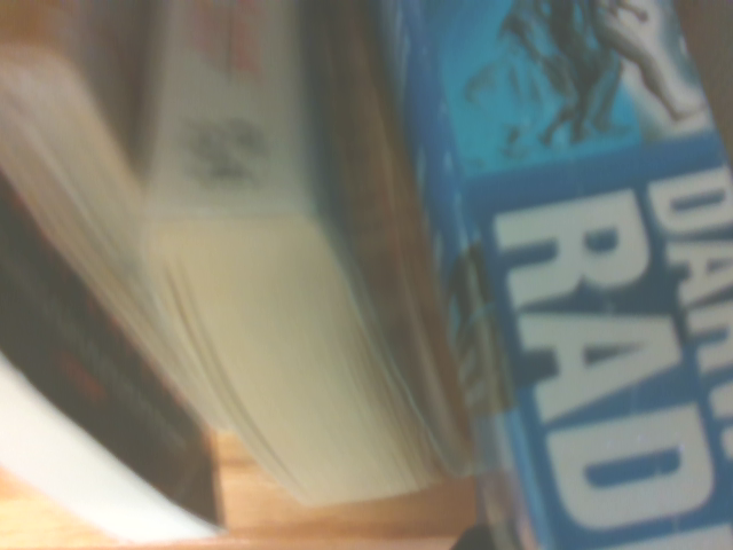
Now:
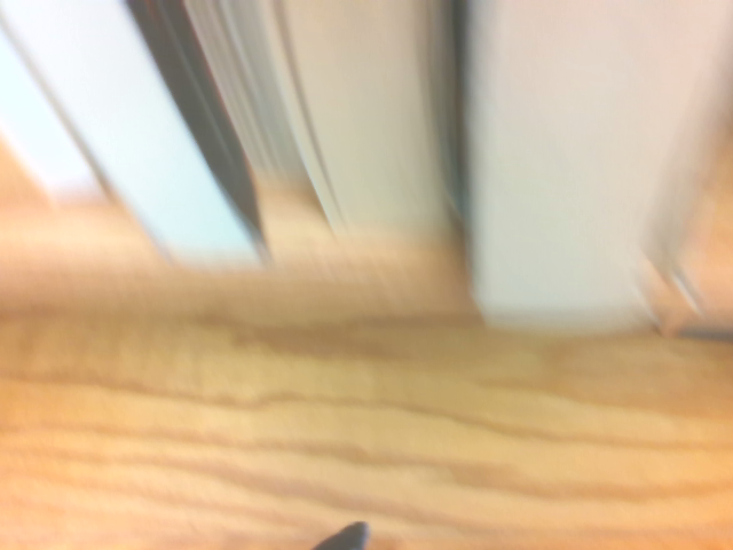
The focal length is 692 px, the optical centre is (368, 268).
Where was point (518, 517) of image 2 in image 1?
out of view
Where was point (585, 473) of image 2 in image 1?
out of view
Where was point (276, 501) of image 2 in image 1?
out of view
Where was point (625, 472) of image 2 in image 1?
out of view
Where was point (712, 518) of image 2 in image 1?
out of view
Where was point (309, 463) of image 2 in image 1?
out of view
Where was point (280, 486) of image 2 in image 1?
out of view
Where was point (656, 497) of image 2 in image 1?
out of view
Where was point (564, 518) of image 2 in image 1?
out of view
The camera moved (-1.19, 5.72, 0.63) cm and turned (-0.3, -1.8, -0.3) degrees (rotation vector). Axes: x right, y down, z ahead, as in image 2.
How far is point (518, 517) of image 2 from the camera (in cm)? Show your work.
Same point in image 1: out of view, so can't triangulate
Depth ≈ 43.0 cm
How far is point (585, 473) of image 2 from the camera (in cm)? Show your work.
Same point in image 1: out of view, so can't triangulate
Depth ≈ 45.3 cm
